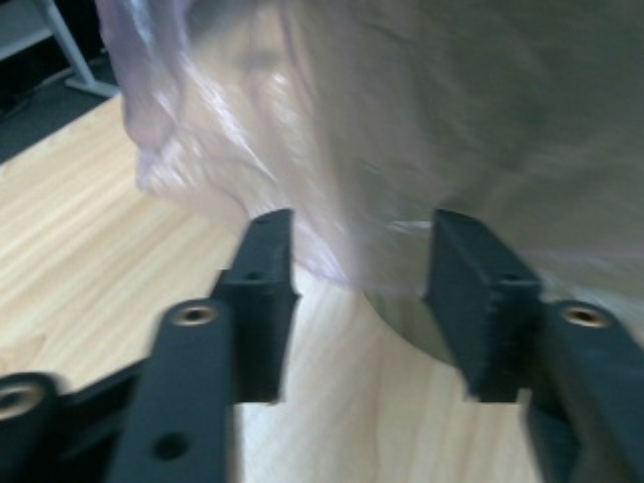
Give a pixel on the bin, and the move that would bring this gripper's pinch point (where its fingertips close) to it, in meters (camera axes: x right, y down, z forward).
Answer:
(411, 327), offset (0.030, 0.033, 0.089)

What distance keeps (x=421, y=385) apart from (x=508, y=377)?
0.112 metres

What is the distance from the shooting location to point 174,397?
0.185 feet

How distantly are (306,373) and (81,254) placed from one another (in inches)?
6.48

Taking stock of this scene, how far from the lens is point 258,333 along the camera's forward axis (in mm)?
81

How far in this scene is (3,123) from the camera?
1.723 meters

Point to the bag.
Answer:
(234, 141)

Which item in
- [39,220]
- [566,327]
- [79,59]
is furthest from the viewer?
[79,59]

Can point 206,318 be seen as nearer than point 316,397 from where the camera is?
Yes

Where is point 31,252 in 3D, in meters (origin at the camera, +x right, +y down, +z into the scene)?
(-0.183, 0.007, 0.273)

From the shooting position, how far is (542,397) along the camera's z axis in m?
0.074

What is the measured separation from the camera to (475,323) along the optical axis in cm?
8.4

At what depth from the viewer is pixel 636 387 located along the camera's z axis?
2.25 inches

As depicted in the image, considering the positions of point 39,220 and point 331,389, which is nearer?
point 331,389

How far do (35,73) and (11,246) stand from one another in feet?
6.533

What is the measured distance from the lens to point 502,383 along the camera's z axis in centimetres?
8.4

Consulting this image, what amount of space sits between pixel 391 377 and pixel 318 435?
0.040 m

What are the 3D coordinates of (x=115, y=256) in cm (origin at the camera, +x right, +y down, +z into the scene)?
(-12.4, 0.9, 26.2)

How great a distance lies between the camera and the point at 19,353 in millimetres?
222
